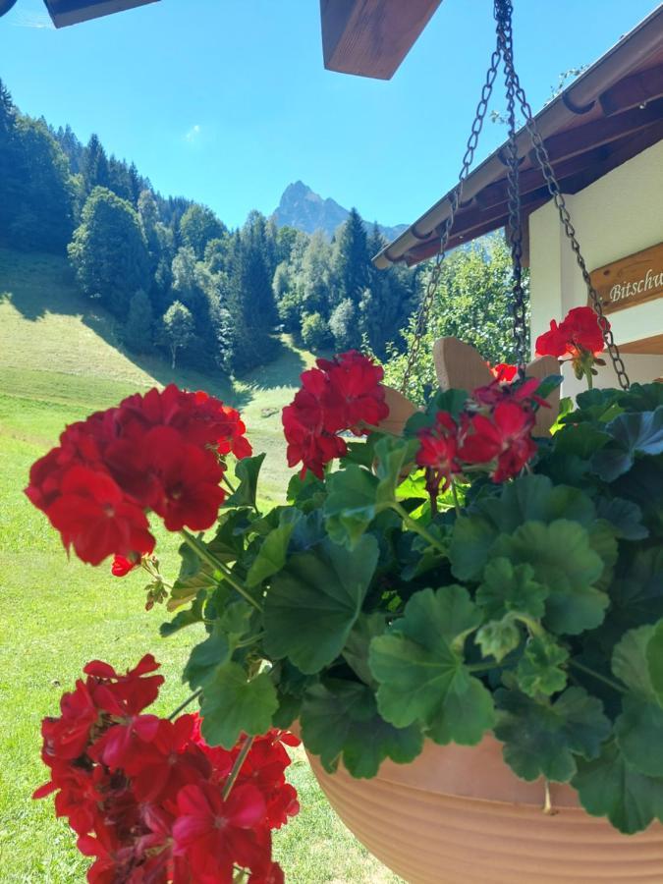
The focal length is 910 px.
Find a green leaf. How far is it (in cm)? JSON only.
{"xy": [432, 668], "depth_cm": 45.4}
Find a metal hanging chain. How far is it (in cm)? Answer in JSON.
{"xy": [448, 222], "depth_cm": 85.2}
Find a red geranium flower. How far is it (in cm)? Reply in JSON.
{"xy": [98, 517], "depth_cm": 42.5}
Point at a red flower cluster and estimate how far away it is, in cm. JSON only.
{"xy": [138, 472], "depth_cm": 43.7}
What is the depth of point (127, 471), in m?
0.435
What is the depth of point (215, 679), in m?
0.492
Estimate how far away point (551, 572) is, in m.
0.452
